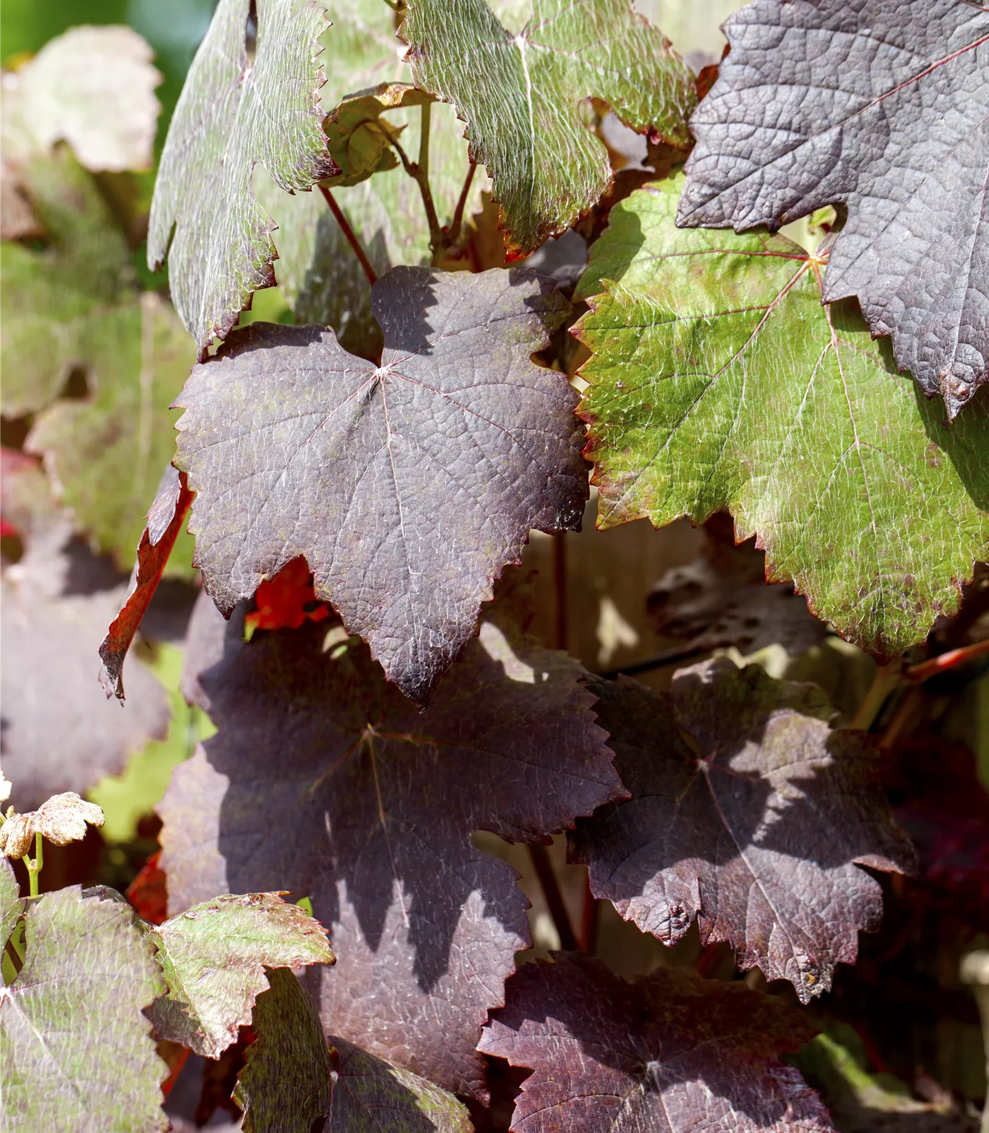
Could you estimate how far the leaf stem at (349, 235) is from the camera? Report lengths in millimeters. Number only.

345

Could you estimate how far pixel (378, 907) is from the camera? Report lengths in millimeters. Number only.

336

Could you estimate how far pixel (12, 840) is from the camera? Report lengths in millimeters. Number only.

295

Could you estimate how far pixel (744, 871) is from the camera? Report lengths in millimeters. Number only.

332

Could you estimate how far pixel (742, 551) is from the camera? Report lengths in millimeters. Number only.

440

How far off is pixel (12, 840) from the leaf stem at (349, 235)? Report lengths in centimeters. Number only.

16.0

